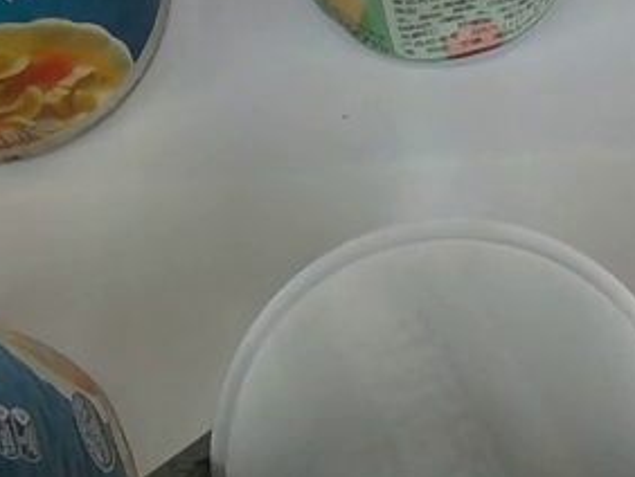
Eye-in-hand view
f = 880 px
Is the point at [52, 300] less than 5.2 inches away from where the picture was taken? no
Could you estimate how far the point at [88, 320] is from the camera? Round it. 8 inches
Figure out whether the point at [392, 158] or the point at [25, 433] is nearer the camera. the point at [25, 433]
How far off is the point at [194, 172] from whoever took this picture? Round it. 8 inches
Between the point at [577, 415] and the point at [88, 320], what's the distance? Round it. 5 inches
